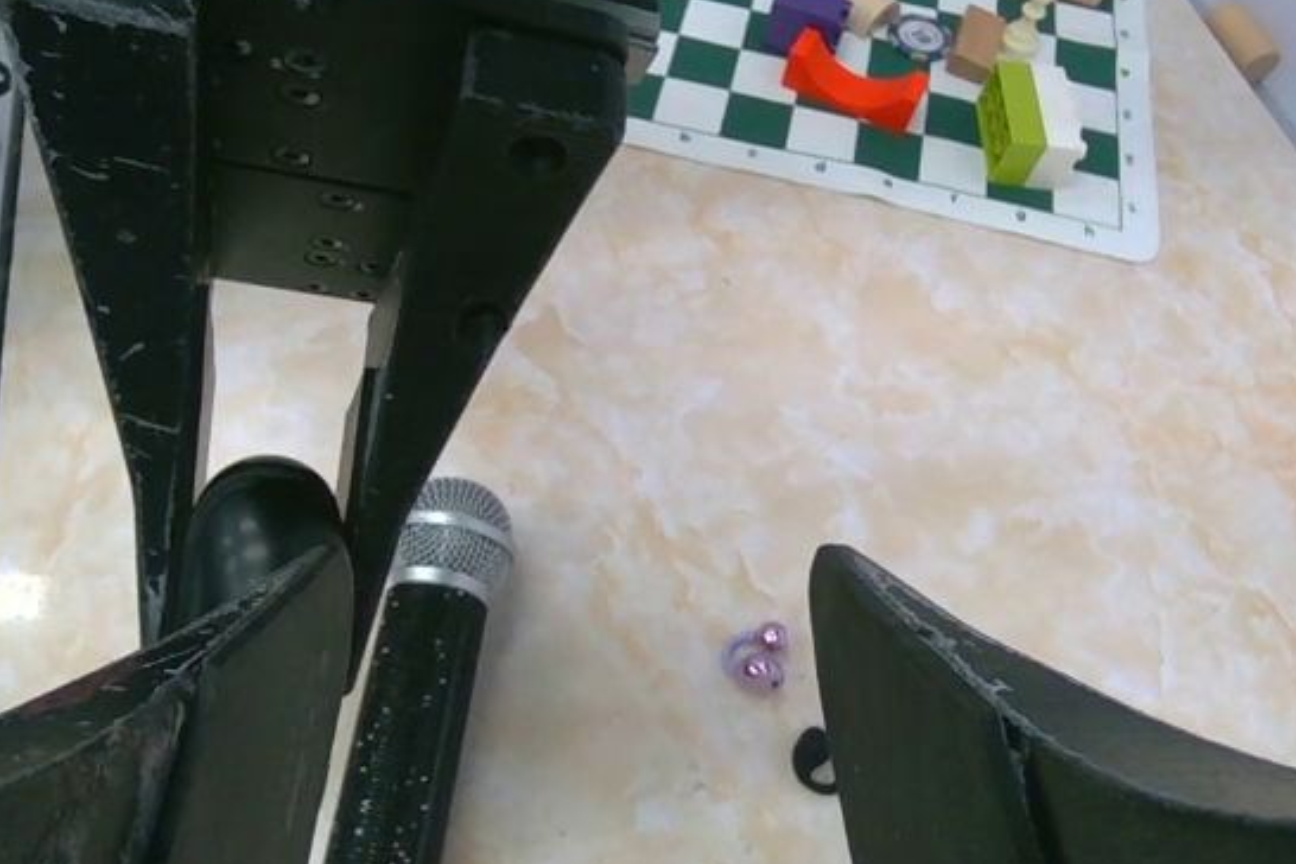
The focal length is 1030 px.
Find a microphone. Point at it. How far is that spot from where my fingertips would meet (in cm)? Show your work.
Where the fingertips would meet: pixel (580, 571), depth ≈ 14.9 cm
Microphone: pixel (456, 554), depth ≈ 37.9 cm
Forward = object depth - fingertip depth = 37.9 - 14.9 = 23.0 cm
Right of the fingertips ≈ -5.2 cm
Down from the fingertips ≈ 2.5 cm
Distance = √(forward² + right² + down²) = √(23.0² + (-5.2)² + 2.5²) = 23.7 cm
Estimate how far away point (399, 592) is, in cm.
37.8
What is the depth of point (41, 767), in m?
0.07
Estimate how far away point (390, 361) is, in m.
0.16
